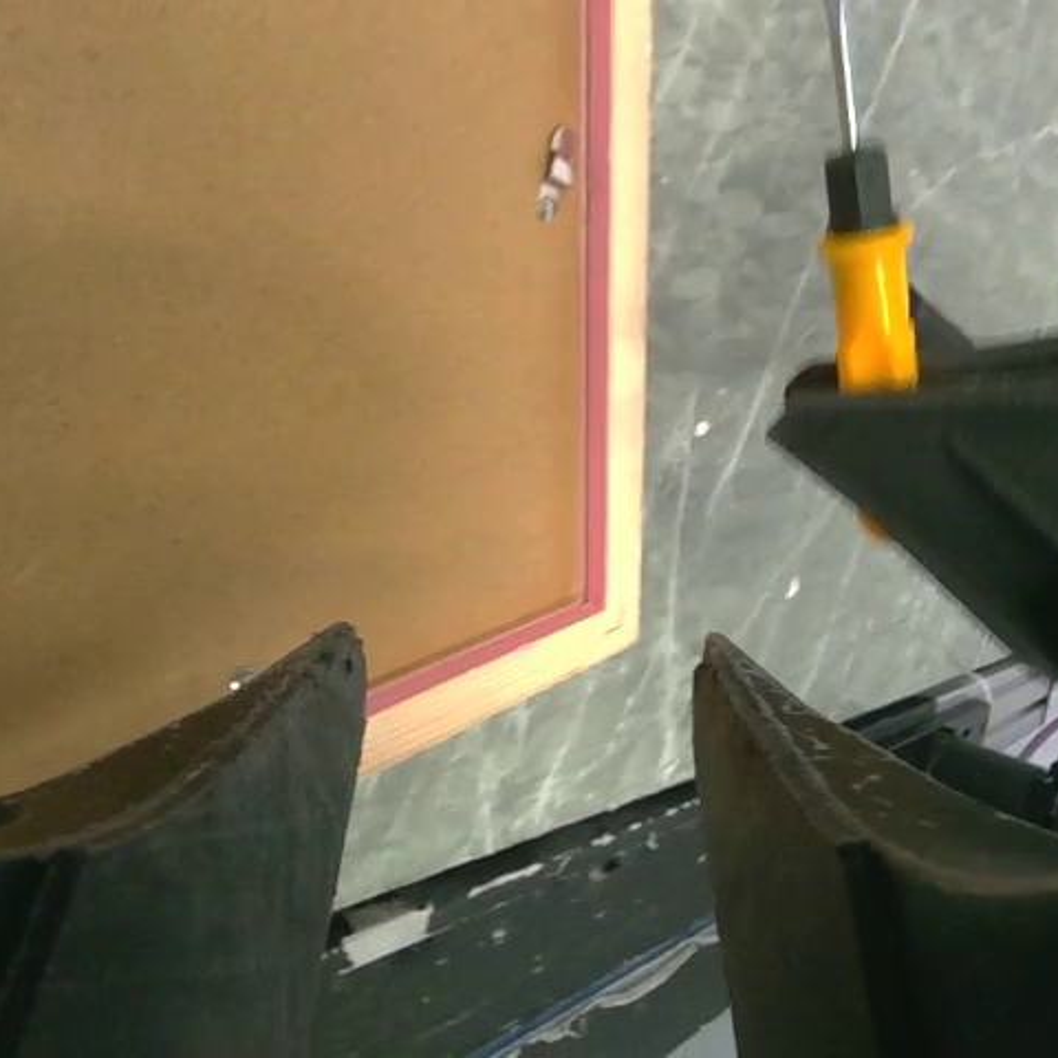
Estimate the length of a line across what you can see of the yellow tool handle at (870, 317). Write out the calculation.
Physical span ≈ 3.2 cm
Edges: (866, 232), (875, 388)
Span in the image = √((875 − 866)² + (388 − 232)²) = 156 px
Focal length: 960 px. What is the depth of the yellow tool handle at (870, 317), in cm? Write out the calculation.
Distance from the camera = focal length × physical span / span in the image = 960 × 3.2 / 156 = 19.7 cm
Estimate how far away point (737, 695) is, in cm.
11.3
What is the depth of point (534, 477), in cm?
25.0
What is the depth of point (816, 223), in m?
0.35
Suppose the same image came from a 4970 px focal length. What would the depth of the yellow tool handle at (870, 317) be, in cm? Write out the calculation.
Distance from the camera = focal length × physical span / span in the image = 4970 × 3.2 / 156 = 101.9 cm
